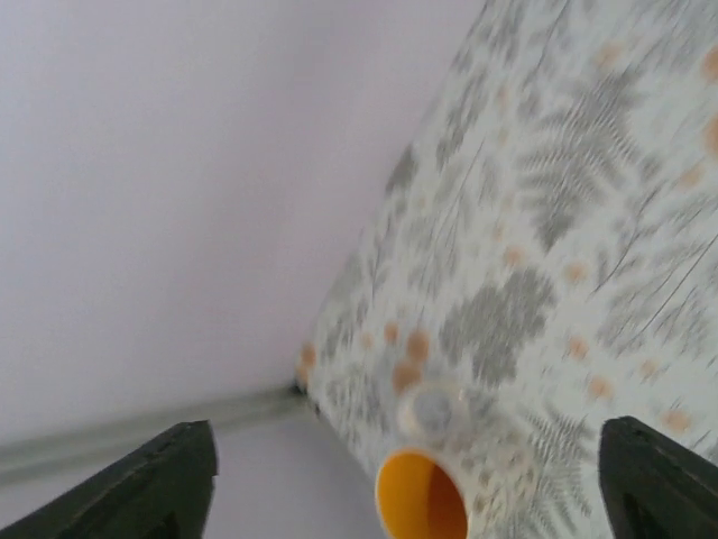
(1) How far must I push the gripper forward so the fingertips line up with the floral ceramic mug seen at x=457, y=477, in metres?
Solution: ~0.173 metres
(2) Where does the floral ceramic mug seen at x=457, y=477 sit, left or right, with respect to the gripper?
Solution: Right
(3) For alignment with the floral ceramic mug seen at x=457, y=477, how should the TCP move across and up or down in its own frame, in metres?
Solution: 0.039 metres right; 0.203 metres down
